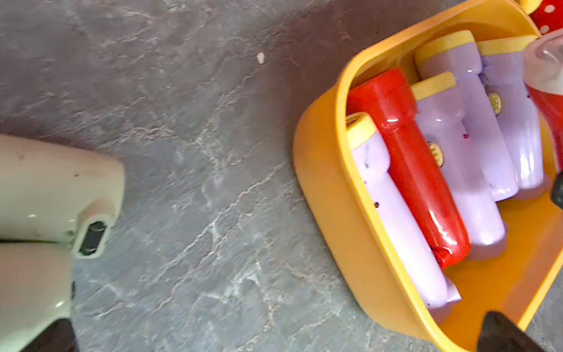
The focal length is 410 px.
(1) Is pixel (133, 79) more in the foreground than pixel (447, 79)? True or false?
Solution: true
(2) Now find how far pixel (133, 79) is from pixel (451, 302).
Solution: roughly 8.4 inches
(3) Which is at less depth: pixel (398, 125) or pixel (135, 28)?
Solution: pixel (135, 28)
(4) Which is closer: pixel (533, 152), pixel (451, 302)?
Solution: pixel (451, 302)
